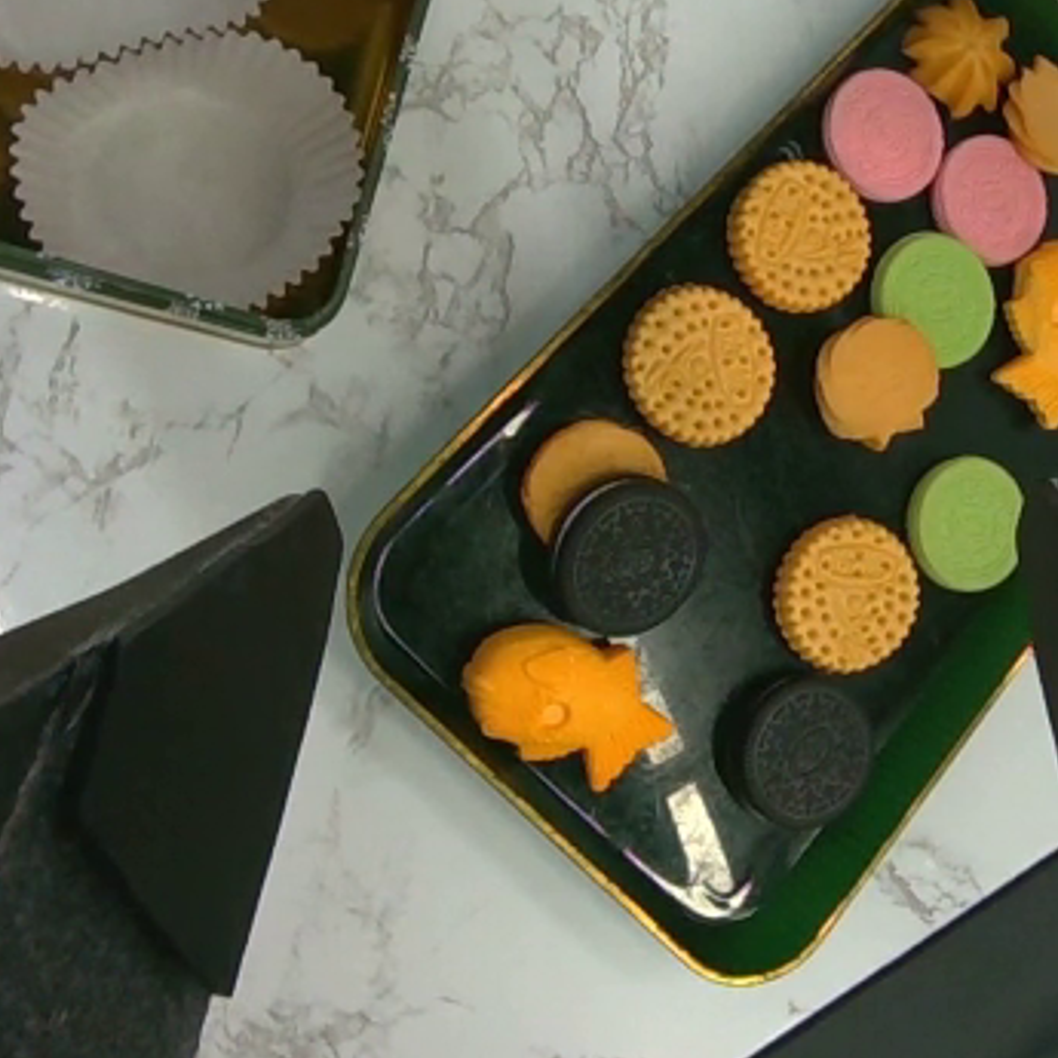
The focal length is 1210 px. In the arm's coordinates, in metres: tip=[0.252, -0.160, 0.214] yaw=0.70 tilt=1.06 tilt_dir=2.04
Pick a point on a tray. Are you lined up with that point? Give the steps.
Tray: at (737, 890)
Spot straight below the gripper: (411, 515)
Gap right in the picture ≈ 0.103 m
Gap up in the picture ≈ -0.113 m
Picture right, in the arm's axes = (cos(yaw), sin(yaw)) = (cos(0.70), sin(0.70)) = (0.765, 0.644)
Picture up, in the arm's axes = (-sin(yaw), cos(yaw)) = (-0.644, 0.765)
Move = gap right · picture right + gap up · picture up = 0.103 · (0.765, 0.644) + (-0.113) · (-0.644, 0.765) = (0.152, -0.020) m
Goal = tip + move = (0.252, -0.160) + (0.152, -0.020) = (0.404, -0.180) m
Distance to move = √(0.152² + (-0.020)²) = 0.153 m
Lined up (within 0.02 m)? 0.153 ≥ 0.02, so no
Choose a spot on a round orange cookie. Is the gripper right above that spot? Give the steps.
Round orange cookie: at (697, 341)
Spot straight below the gripper: (411, 515)
Gap right in the picture ≈ 0.081 m
Gap up in the picture ≈ 0.052 m
Picture right, in the arm's axes = (cos(yaw), sin(yaw)) = (cos(0.70), sin(0.70)) = (0.765, 0.644)
Picture up, in the arm's axes = (-sin(yaw), cos(yaw)) = (-0.644, 0.765)
Move = gap right · picture right + gap up · picture up = 0.081 · (0.765, 0.644) + 0.052 · (-0.644, 0.765) = (0.028, 0.092) m
Goal = tip + move = (0.252, -0.160) + (0.028, 0.092) = (0.280, -0.068) m
Distance to move = √(0.028² + 0.092²) = 0.096 m
Lined up (within 0.02 m)? 0.096 ≥ 0.02, so no
